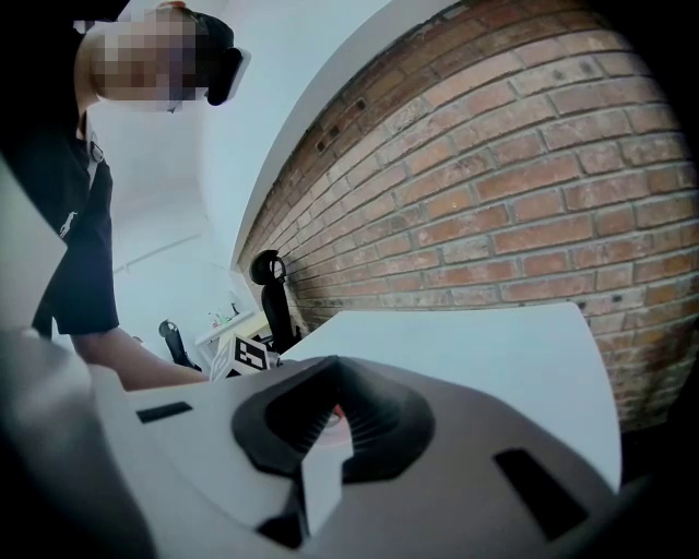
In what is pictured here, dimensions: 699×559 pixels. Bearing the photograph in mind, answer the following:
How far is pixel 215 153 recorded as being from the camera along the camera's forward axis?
804 millimetres

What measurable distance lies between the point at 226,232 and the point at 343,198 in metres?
1.311

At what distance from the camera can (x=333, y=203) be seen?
536mm

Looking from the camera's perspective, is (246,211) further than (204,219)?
No

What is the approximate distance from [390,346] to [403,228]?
308mm

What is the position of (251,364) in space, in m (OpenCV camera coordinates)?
(-0.126, 0.112, 0.184)

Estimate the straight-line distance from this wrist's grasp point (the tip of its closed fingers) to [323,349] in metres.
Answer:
0.445

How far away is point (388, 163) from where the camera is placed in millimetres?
362

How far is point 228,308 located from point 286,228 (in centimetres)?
191.7

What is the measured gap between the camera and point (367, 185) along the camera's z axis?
42.7 cm

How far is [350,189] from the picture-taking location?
47.0 centimetres

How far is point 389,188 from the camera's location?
0.392m

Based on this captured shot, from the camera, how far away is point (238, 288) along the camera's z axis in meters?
2.100

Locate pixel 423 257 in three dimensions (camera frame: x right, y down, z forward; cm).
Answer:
(19.6, -5.7, 41.0)

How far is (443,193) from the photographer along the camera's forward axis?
31.3cm

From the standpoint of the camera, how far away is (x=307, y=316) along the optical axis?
3.490 feet

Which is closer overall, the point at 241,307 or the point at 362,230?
the point at 362,230

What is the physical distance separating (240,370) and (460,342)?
1.278 feet

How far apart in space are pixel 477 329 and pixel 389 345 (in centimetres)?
21.5

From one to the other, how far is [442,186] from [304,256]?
65.8cm

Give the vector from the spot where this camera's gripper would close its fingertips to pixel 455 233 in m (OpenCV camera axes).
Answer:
(0.252, -0.157, 0.225)

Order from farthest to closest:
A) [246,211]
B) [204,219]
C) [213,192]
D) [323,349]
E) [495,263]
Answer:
[204,219] > [213,192] > [246,211] > [323,349] > [495,263]

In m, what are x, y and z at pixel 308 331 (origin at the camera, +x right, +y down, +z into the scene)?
(-0.295, 0.392, 1.179)

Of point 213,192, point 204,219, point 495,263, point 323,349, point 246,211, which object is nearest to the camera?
point 495,263

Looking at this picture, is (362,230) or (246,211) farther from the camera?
(246,211)

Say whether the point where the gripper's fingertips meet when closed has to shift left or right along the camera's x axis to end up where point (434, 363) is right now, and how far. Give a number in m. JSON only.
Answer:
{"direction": "right", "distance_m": 0.177}

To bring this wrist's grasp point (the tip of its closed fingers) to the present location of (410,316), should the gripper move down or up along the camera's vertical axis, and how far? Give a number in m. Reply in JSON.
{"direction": "down", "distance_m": 0.062}
